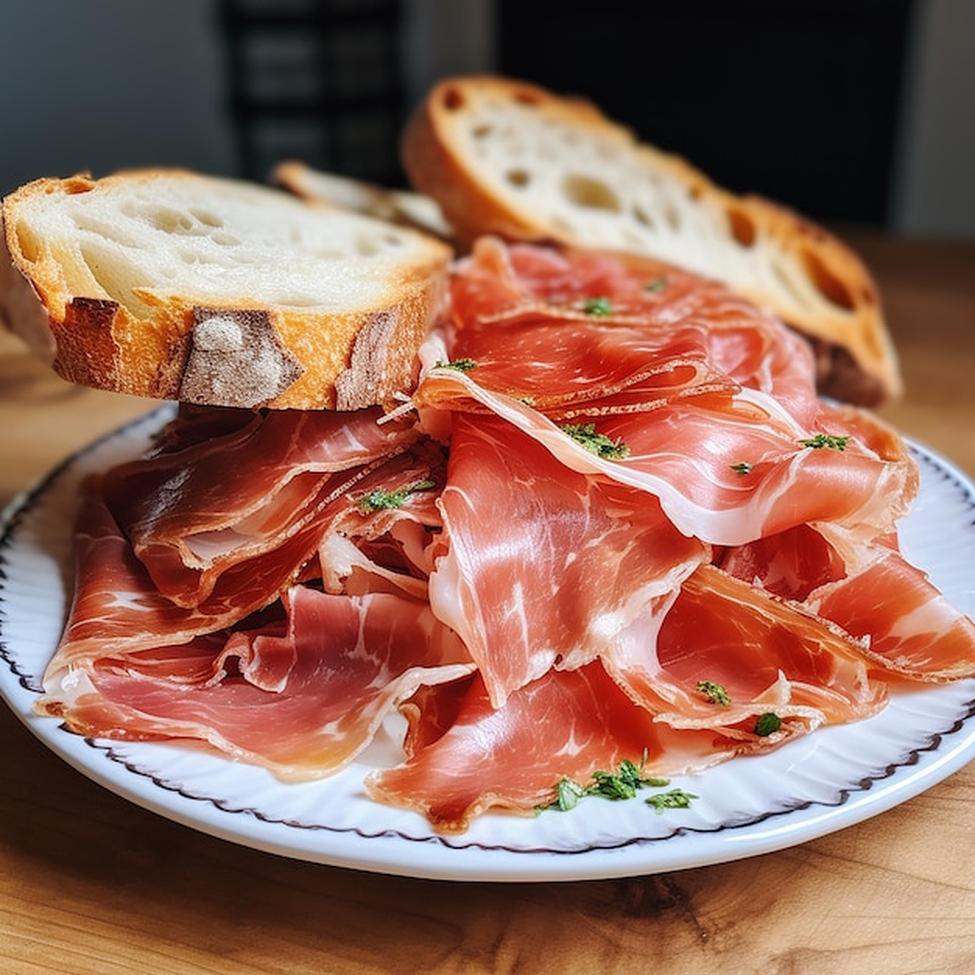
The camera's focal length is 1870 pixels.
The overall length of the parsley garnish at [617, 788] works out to 3.4 cm.
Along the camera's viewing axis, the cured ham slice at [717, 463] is 44.0 cm out.
